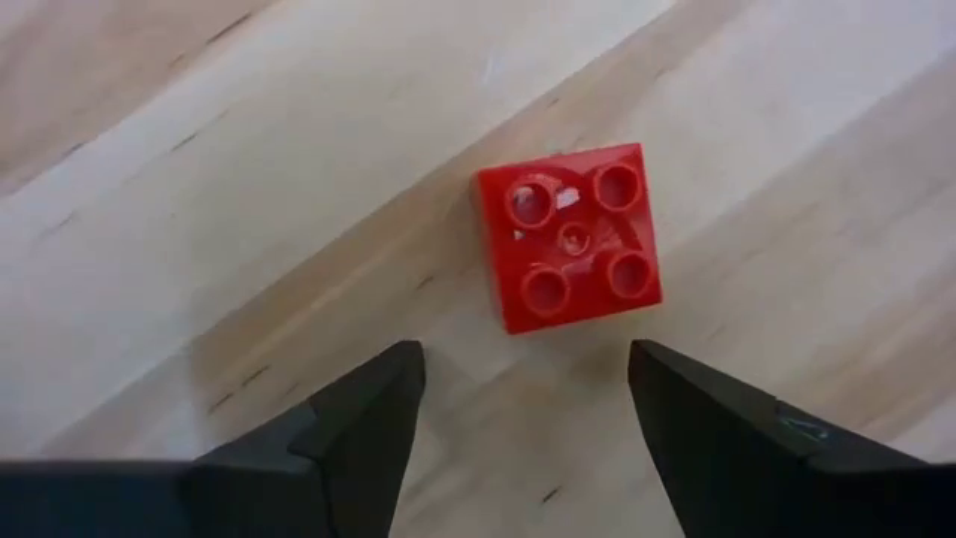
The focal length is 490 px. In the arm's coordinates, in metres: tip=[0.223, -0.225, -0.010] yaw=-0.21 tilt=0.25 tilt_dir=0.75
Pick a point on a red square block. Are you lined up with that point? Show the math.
Red square block: at (572, 238)
Spot straight below the gripper: (524, 355)
Offset right in the image ≈ 0.005 m
Offset up in the image ≈ 0.028 m
Image right, in the arm's axes = (cos(yaw), sin(yaw)) = (cos(-0.21), sin(-0.21)) = (0.978, -0.208)
Image up, in the arm's axes = (-sin(yaw), cos(yaw)) = (0.208, 0.978)
Move = offset right × image right + offset up × image up = 0.005 × (0.978, -0.208) + 0.028 × (0.208, 0.978) = (0.011, 0.026) m
New position = tip + move = (0.223, -0.225) + (0.011, 0.026) = (0.234, -0.199) m
Distance to move = √(0.011² + 0.026²) = 0.028 m
Lined up (within 0.02 m)? 0.028 ≥ 0.02, so no
